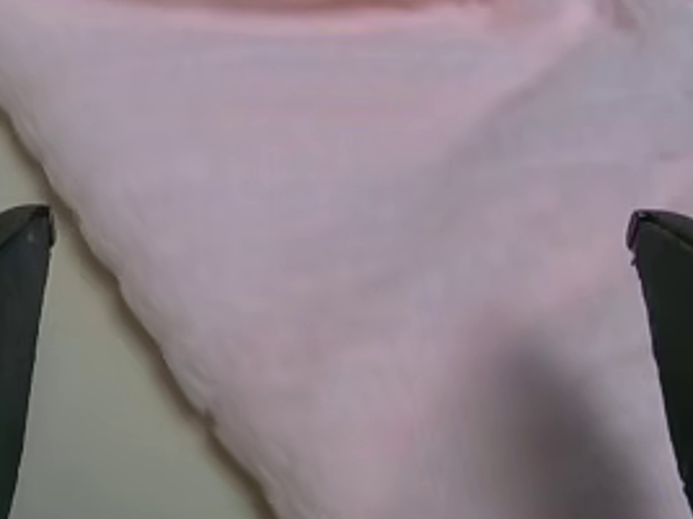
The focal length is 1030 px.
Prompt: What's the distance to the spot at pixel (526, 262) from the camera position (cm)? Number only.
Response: 17.0

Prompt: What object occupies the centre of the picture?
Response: The centre of the picture is occupied by a piece of pale pink fabric.

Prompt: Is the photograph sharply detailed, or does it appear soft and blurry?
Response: The photograph appears soft and somewhat blurry, with little fine detail.

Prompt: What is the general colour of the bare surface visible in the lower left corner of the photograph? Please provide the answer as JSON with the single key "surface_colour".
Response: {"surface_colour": "beige"}

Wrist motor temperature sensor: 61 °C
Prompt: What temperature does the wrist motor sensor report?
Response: The wrist motor sensor reports a temperature of 61 °C.

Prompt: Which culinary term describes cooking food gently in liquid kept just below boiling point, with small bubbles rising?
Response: Simmering

